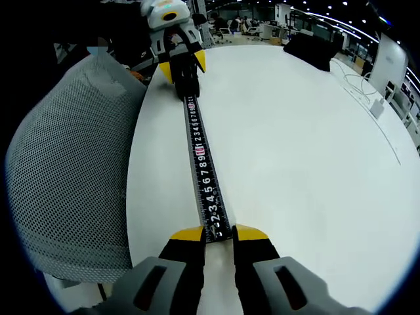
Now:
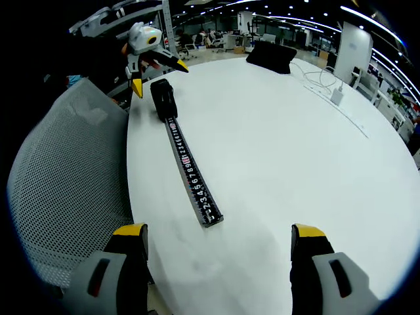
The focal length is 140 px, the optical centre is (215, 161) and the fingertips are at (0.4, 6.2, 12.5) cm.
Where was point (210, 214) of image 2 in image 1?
[218, 229]
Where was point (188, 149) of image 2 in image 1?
[205, 137]
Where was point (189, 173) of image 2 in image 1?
[201, 169]
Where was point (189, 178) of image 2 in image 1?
[199, 176]
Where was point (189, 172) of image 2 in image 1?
[201, 168]
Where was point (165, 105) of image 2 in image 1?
[186, 82]
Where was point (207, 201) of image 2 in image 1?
[217, 212]
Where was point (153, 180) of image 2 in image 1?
[157, 167]
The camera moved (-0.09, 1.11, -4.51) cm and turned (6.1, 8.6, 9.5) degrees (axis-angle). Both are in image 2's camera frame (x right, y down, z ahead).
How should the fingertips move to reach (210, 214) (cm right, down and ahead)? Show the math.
Same point in image 1: (218, 229)
Lens distortion: small
Corrected for the turn = (218, 229) rotated by (-6.1, -8.6, -9.5) degrees = (210, 249)
Shift in y = 249 - 214 = 35 px
Pixels from centre = 249 - 161 = 88 px
Depth = (focal length * move down - pixels from centre * move ahead) / shift = (140 * 1.11 - 88 * (-4.51)) / 35 = (155.4 - (-396.88)) / 35 = 552.28 / 35 = 15.8 cm
Right of the camera ≈ -0.6 cm
Down from the camera ≈ 6.3 cm
Offset = (right, down, depth) - fingertips = (-0.6, 6.3, 15.8) - (0.4, 6.2, 12.5) = (-1.0, 0.1, 3.3) cm
Between the fingers? no
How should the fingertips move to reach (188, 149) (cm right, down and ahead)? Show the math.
Same point in image 1: (205, 137)
Lens distortion: small
Corrected for the turn = (205, 137) rotated by (-6.1, -8.6, -9.5) degrees = (181, 155)
Shift in x = 181 - 188 = -7 px, too small to triangulate
Depth ≈ 22.7 cm
Right of the camera = (x - centre x) * depth / focal length = (188 - 215) * 22.7 / 140 = -4.4 cm
Down from the camera = (y - centre y) * depth / focal length = (149 - 161) * 22.7 / 140 = -1.9 cm
Offset = (right, down, depth) - fingertips = (-4.4, -1.9, 22.7) - (0.4, 6.2, 12.5) = (-4.8, -8.1, 10.2) cm
Between the fingers? no
